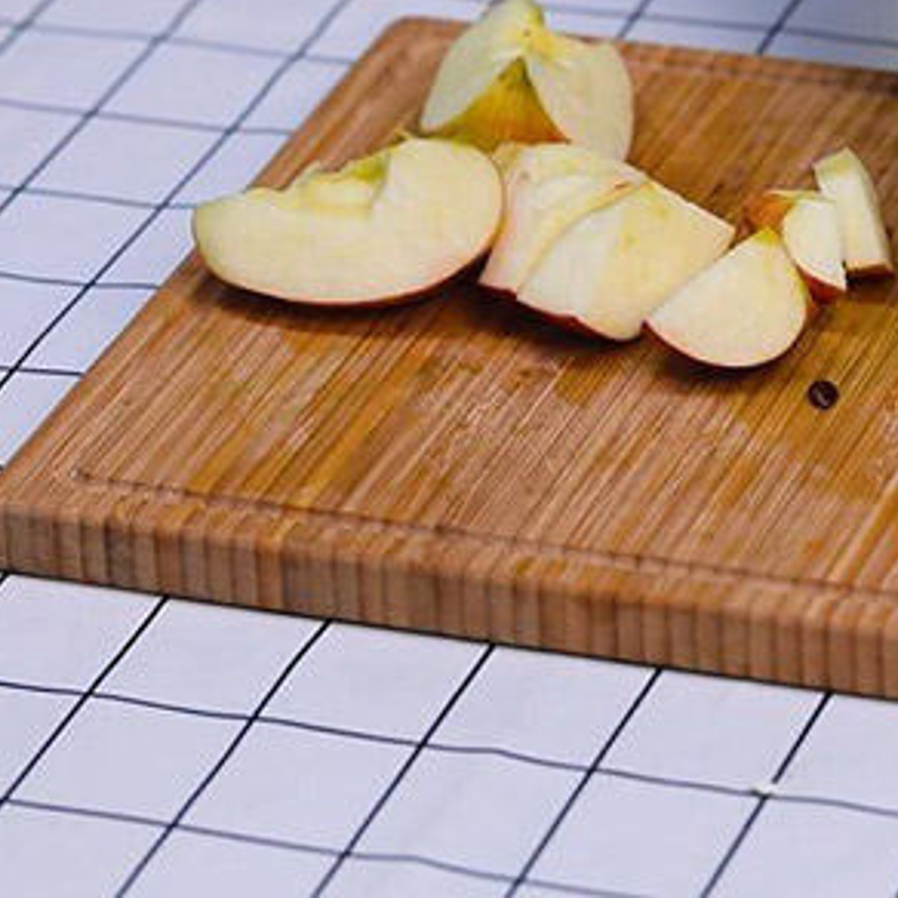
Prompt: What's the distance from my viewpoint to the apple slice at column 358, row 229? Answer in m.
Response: approx. 1.157 m

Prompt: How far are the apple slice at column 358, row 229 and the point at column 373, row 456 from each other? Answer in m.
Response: approx. 0.071 m

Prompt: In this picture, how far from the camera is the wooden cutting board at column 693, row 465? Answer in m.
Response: approx. 1.099 m

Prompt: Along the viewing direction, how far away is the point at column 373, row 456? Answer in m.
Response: approx. 1.109 m

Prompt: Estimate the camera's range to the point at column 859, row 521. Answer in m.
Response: approx. 1.077 m

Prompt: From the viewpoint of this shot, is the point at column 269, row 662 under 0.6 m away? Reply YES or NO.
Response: NO

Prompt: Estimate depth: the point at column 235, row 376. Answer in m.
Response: approx. 1.140 m

